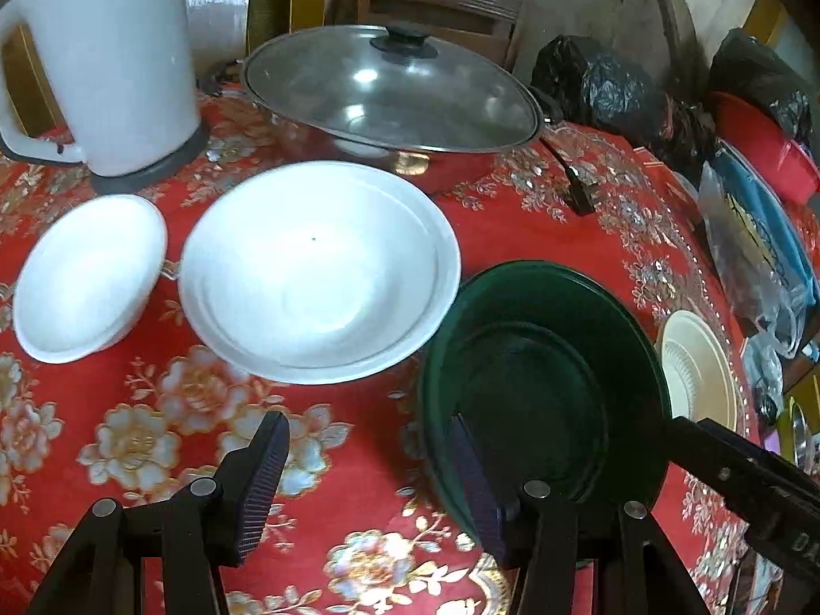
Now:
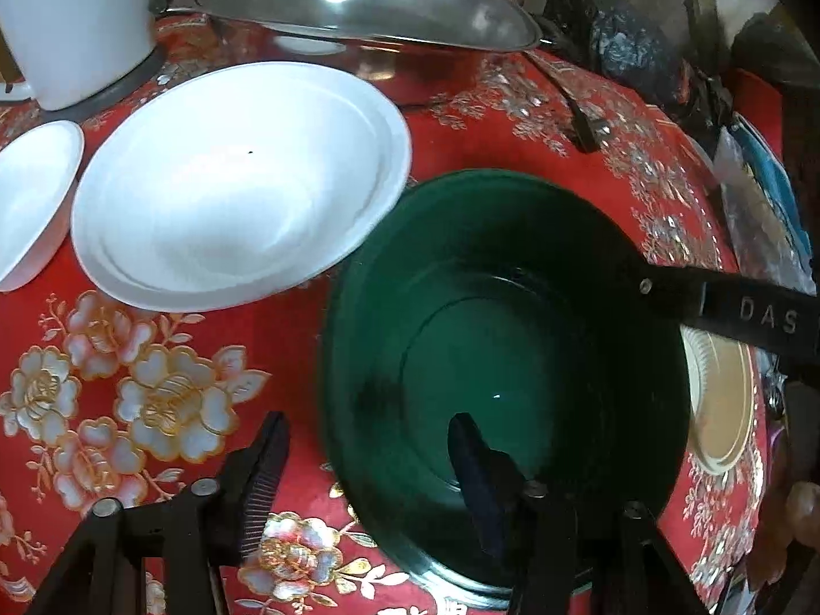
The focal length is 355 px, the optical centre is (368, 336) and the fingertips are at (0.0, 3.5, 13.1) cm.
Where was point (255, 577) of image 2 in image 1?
[343, 586]
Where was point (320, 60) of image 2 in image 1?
[370, 161]
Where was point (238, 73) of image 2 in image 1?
[307, 171]
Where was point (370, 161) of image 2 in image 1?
[425, 257]
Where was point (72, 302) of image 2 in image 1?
[162, 366]
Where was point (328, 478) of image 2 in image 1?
[402, 501]
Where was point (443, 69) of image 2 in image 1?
[465, 164]
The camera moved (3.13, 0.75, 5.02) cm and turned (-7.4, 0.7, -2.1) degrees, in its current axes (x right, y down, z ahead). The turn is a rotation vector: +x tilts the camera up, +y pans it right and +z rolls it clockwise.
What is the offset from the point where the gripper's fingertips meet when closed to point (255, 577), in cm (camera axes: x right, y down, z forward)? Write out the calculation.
Match in image 1: (343, 586)
Lens distortion: too large to triangulate
Depth ≈ 12.6 cm
Right of the camera ≈ -5.0 cm
Down from the camera ≈ 10.8 cm
Offset = (right, down, depth) - fingertips = (-5.0, 10.8, 12.6) - (0.0, 3.5, 13.1) = (-5.0, 7.3, -0.5) cm
Would the fingertips close on that exact spot? no
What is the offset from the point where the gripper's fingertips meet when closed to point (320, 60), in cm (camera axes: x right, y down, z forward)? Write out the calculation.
Match in image 1: (370, 161)
Lens distortion: too large to triangulate
Depth ≈ 15.2 cm
Right of the camera ≈ -2.6 cm
Down from the camera ≈ -15.4 cm
Offset = (right, down, depth) - fingertips = (-2.6, -15.4, 15.2) - (0.0, 3.5, 13.1) = (-2.6, -18.9, 2.1) cm
Would the fingertips close on that exact spot? no
